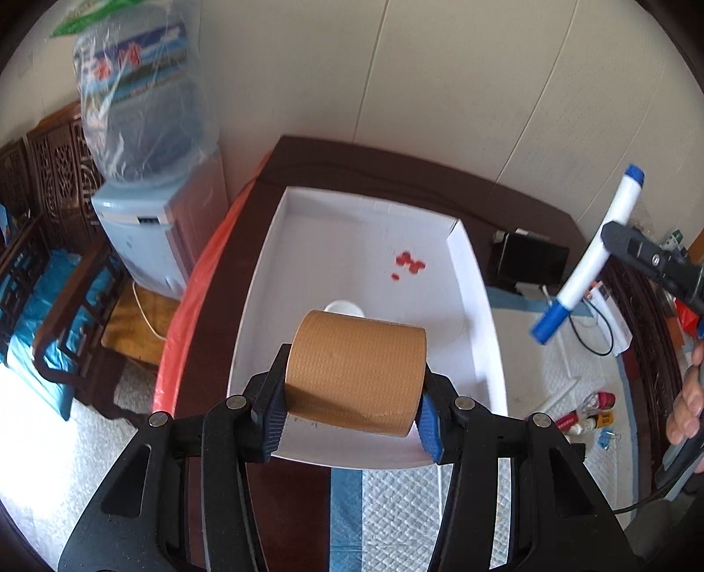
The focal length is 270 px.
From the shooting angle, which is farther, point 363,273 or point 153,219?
point 153,219

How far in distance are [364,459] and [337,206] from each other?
0.297 meters

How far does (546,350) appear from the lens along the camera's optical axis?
0.303 meters

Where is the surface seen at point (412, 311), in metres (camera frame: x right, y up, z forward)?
(0.073, -0.027, 0.301)

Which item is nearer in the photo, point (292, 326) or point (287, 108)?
point (292, 326)

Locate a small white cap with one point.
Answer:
(343,307)

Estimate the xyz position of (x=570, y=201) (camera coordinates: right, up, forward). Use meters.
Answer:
(0.679, 0.264, 0.595)

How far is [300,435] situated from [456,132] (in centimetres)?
63.9

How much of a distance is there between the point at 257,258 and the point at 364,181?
23.5cm

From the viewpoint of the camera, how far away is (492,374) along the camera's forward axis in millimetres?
243

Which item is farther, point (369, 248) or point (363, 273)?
point (369, 248)

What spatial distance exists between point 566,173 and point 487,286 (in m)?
0.554

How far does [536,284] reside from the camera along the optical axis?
1.171ft

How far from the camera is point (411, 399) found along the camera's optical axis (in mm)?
88

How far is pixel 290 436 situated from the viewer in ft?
0.668

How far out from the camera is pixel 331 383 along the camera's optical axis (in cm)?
9.1

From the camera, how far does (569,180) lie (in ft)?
1.775

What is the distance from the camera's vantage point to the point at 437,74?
407 mm
